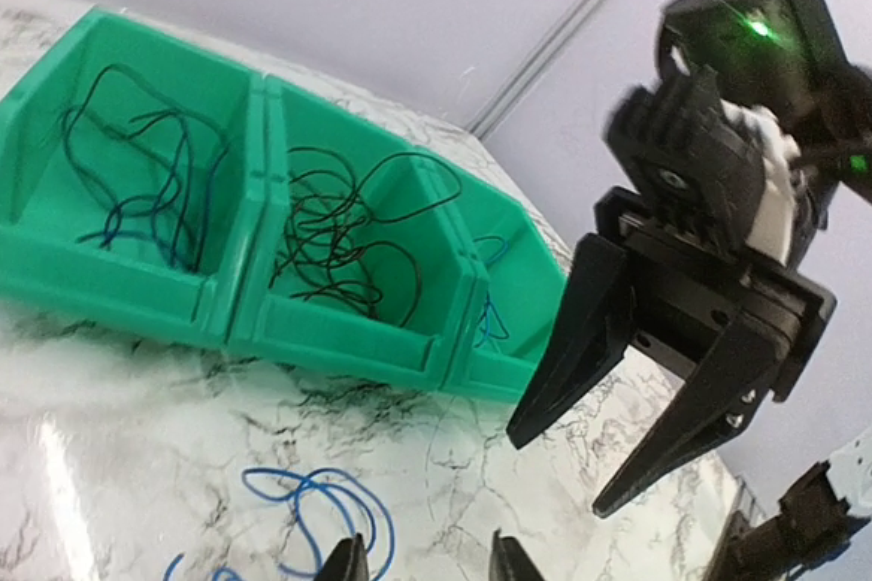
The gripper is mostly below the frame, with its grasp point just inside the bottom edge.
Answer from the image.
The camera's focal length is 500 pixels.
the marble lateral side vs the fingertips: left
